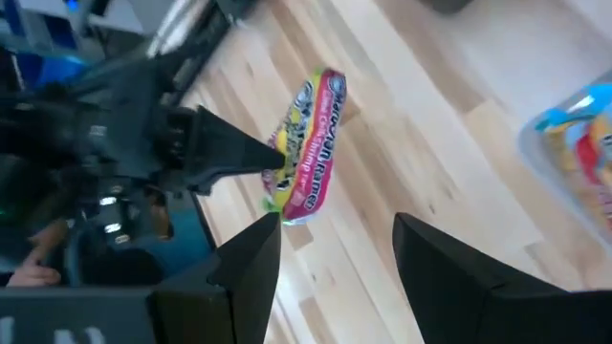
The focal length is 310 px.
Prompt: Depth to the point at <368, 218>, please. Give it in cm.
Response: 42.7

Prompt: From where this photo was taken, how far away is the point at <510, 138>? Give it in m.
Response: 0.325

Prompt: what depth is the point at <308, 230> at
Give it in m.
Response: 0.489

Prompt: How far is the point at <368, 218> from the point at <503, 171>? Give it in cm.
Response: 17.2

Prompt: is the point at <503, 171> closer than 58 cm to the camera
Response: yes

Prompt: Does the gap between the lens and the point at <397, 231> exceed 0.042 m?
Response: yes

